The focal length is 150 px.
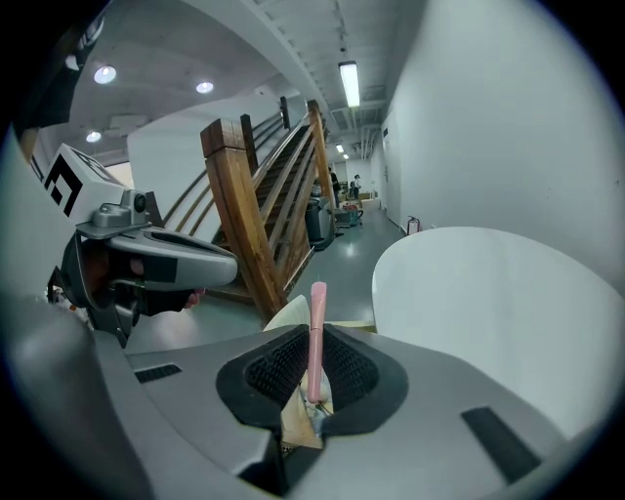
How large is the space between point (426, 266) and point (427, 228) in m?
1.503

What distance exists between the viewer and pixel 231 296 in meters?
1.304

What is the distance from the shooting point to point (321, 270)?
173.1cm

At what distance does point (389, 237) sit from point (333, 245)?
941 mm

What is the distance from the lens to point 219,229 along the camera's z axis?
6.506 feet

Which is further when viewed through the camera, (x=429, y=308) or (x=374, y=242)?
(x=374, y=242)

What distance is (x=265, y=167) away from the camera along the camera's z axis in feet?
2.968

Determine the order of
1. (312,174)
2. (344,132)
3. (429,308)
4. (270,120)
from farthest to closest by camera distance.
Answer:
(344,132)
(270,120)
(312,174)
(429,308)

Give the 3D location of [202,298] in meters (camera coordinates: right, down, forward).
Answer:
(-1.375, 0.546, 1.471)

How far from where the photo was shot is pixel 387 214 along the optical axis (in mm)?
3401

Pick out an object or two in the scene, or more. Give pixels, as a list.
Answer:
- slim pink pen (317, 303)

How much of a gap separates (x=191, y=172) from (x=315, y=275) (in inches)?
86.09

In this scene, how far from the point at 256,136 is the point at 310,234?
8.856 ft

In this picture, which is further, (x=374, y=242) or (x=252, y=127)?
(x=252, y=127)

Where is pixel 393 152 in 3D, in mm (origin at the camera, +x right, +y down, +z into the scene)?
(1359, -1802, 2195)

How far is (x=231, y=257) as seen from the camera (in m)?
0.117

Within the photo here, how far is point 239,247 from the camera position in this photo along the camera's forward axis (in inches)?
29.28

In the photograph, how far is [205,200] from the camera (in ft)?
5.765
